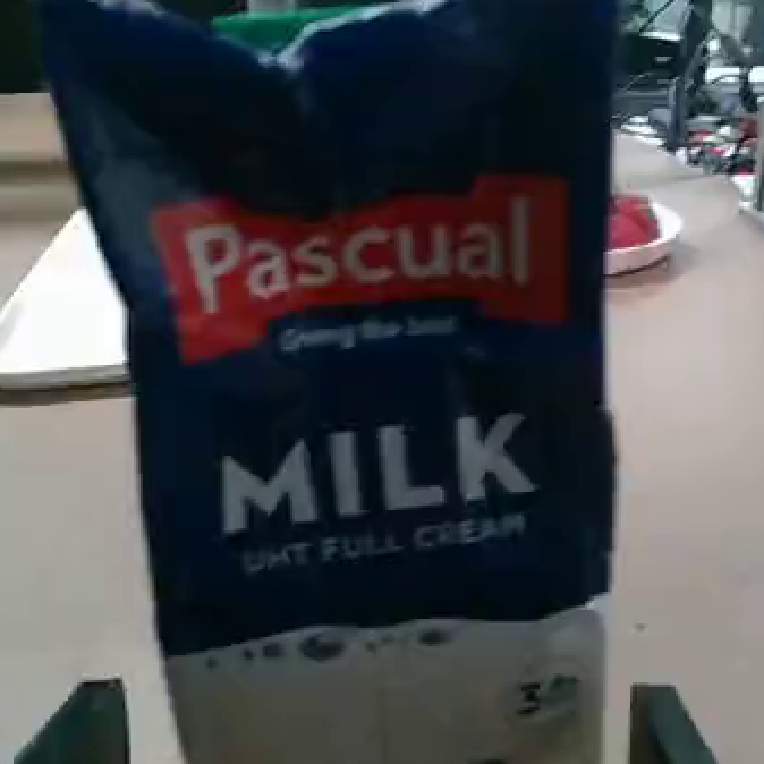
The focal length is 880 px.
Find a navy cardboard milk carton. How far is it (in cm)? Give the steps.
Location: (361, 409)
Endpoints: (139, 464), (609, 435)
Size in the image = sqrt((609 - 139)^2 + (464 - 435)^2) = 471 px
True size: about 6.5 cm
Distance from the camera = focal length * true size / size in the image = 880 * 6.5 / 471 = 12.1 cm
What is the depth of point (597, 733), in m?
0.147
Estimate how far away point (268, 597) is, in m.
0.127
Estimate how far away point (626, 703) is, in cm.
25.9
